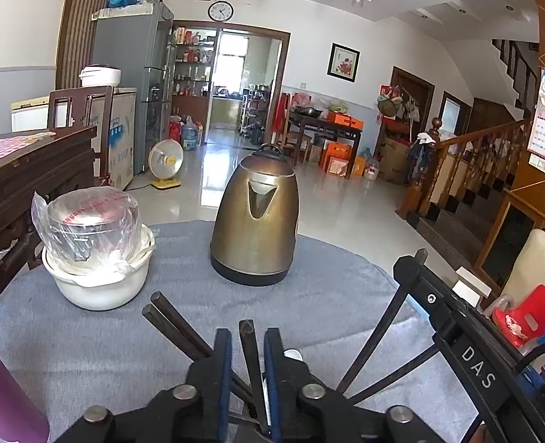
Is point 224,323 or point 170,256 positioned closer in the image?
point 224,323

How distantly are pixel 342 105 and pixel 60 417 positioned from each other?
5.031 meters

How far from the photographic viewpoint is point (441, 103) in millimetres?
4629

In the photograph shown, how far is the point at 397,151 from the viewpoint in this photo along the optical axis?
460.2cm

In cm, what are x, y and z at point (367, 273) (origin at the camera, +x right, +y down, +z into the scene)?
(22.0, 11.3, 62.7)

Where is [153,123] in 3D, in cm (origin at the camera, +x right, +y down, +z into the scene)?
(-125.8, -111.4, 283.7)

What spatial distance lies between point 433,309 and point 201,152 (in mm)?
4066

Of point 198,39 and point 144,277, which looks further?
point 198,39

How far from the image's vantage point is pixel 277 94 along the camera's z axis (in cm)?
434.4

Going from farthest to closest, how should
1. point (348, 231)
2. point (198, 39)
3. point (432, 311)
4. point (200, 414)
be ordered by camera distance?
1. point (198, 39)
2. point (348, 231)
3. point (432, 311)
4. point (200, 414)

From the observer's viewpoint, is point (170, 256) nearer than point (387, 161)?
Yes

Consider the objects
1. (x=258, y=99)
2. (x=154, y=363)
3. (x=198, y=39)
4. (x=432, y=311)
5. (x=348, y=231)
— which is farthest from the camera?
(x=258, y=99)

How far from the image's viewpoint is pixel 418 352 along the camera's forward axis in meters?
0.420

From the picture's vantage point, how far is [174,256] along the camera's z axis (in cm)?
53.5

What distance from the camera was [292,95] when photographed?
4.290 metres

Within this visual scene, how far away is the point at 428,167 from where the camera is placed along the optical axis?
113.36 inches

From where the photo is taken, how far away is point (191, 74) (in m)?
4.036

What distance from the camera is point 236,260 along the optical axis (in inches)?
19.03

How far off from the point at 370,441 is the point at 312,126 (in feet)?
14.061

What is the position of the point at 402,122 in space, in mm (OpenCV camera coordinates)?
(2409, -1880, 4736)

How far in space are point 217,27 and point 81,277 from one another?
4.688 m

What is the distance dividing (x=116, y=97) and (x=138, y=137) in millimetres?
777

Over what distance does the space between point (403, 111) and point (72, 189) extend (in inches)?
211.29
